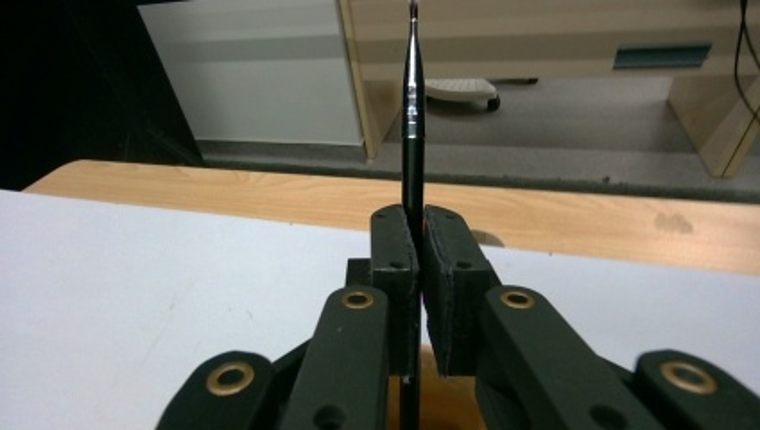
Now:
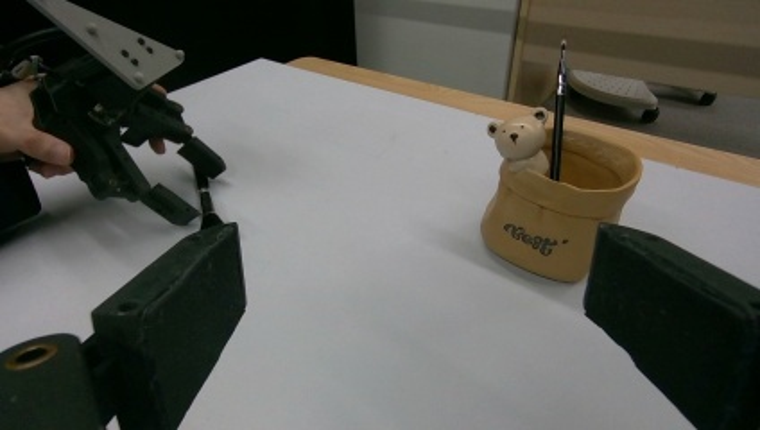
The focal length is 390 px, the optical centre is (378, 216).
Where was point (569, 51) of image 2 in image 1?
[404, 63]
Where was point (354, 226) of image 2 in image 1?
out of view
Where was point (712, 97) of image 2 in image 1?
[536, 80]
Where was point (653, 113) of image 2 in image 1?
[495, 101]
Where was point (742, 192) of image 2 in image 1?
[631, 272]
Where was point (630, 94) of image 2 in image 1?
[471, 88]
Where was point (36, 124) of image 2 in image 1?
out of view
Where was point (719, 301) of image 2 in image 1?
on the gripper
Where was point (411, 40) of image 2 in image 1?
[243, 82]
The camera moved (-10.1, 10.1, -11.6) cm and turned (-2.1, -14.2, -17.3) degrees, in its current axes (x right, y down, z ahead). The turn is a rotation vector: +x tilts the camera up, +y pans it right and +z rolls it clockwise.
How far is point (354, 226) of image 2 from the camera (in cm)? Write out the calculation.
Same point in image 1: out of view, so can't triangulate
Estimated depth ~ 31.1 cm
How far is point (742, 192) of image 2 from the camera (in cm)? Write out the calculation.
Same point in image 1: (631, 272)
Lens distortion: small
Corrected for the turn = (631, 272) rotated by (2.1, 14.2, 17.3) degrees = (758, 373)
Parallax in y = 373 - 192 = 181 px
Pixels from centre = 373 - 216 = 157 px
Depth = (focal length * move down - pixels from centre * move ahead) / parallax = (390 * 10.1 - 157 * (-11.6)) / 181 = (3939 - (-1821.2)) / 181 = 5760.2 / 181 = 31.8 cm
